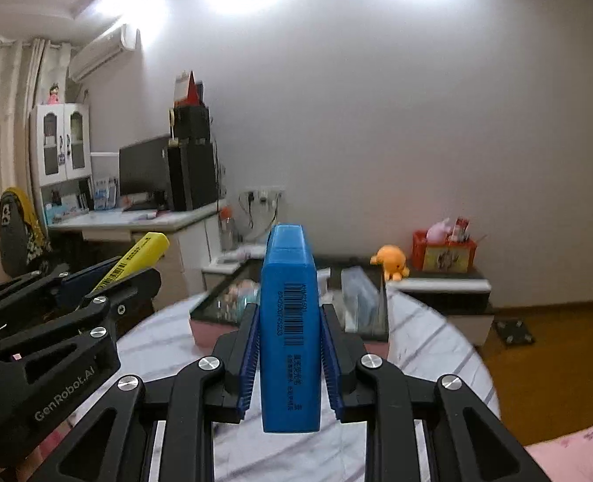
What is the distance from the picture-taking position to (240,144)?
1503mm

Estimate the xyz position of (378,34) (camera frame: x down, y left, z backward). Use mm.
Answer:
(-1134, -460, -1117)

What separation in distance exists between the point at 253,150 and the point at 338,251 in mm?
766

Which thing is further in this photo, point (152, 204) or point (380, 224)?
point (152, 204)

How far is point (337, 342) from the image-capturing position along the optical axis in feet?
0.29

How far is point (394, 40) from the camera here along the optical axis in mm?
1108

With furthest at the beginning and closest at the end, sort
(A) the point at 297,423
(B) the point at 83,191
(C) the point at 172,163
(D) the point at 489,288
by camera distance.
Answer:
(B) the point at 83,191 > (C) the point at 172,163 > (D) the point at 489,288 > (A) the point at 297,423

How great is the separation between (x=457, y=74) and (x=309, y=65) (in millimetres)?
828

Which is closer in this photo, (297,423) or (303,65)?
(297,423)

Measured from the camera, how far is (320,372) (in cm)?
9.9

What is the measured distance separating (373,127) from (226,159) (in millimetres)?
866

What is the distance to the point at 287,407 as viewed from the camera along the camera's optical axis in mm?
92

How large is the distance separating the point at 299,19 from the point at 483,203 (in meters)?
1.49

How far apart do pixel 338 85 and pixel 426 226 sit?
2.976 feet

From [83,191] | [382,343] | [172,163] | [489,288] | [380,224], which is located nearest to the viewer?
[382,343]

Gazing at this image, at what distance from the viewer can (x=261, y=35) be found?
1260 millimetres

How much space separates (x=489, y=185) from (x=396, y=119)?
645mm

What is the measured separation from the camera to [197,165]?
1361 millimetres

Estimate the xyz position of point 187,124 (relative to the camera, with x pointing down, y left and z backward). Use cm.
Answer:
(-61.8, 56.9, -125.6)

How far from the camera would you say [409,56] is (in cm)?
111.9

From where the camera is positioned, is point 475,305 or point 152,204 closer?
point 475,305

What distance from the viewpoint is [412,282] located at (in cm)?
116.7

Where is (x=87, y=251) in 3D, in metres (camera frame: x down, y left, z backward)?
(0.074, 1.629, -1.659)
